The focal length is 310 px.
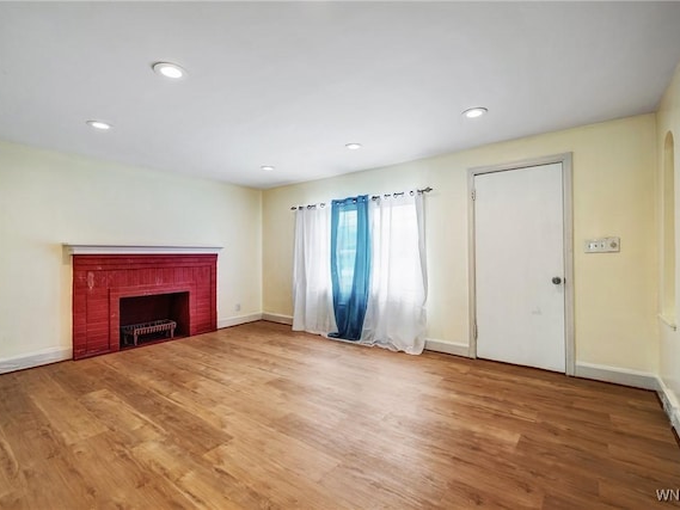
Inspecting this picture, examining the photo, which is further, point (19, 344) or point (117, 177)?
point (117, 177)

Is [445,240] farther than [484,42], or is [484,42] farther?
[445,240]

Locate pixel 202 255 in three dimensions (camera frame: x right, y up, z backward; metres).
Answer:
(-2.05, 0.00, -4.69)

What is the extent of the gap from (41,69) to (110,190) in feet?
7.23

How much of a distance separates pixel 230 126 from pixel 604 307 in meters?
3.70

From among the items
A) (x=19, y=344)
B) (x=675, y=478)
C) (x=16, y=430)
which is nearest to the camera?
(x=675, y=478)

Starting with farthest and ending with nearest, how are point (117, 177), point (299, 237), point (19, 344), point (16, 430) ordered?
point (299, 237) → point (117, 177) → point (19, 344) → point (16, 430)

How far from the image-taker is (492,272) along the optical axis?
328 centimetres

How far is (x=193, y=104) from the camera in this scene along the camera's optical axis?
2.41 metres

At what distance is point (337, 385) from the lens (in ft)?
9.13

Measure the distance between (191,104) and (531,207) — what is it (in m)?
3.19

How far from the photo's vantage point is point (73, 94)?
2.25 meters

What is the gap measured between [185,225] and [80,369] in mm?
2148

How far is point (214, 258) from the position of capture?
15.9ft

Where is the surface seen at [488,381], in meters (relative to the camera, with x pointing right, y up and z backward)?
(1.34, -1.15, -2.80)

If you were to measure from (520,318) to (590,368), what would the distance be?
679 mm

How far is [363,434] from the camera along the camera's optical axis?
202 cm

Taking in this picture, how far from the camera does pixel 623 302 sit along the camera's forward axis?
2.64 meters

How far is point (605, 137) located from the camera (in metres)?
2.72

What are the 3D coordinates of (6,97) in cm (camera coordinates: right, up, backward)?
(-239, 113, -228)

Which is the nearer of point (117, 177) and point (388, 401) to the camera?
point (388, 401)

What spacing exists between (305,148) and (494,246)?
89.7 inches

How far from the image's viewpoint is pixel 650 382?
254 centimetres
